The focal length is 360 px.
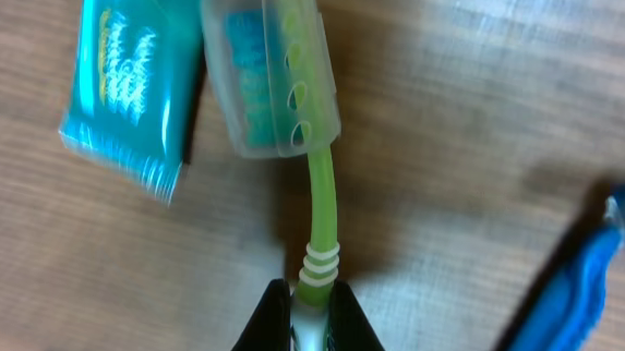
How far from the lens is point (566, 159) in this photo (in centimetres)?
8.0

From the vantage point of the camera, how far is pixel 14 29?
89 mm

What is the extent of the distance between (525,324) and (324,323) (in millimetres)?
55

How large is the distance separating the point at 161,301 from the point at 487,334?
0.097 meters

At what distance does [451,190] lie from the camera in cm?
8.6

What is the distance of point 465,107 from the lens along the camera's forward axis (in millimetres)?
79

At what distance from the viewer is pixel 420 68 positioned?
0.078 metres

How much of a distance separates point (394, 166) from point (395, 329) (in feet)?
0.163

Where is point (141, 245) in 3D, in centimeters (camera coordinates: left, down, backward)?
(5.1, 2.1, -10.6)

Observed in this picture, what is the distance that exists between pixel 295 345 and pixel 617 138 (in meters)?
0.089

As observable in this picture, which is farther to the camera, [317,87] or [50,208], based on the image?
[50,208]

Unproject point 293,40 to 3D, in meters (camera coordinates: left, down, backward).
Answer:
(0.004, -0.026, -0.069)

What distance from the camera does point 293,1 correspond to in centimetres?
6.8

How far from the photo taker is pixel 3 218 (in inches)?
4.32

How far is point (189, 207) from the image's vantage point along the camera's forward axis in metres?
0.099

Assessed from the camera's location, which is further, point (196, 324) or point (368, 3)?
point (196, 324)

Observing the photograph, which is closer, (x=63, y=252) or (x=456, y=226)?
(x=456, y=226)

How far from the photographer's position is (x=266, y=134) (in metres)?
0.075

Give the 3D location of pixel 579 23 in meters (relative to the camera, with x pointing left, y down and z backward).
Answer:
(-0.054, -0.031, -0.071)

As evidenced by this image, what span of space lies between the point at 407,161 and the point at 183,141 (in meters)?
0.056

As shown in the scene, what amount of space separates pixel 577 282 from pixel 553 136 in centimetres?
3.9
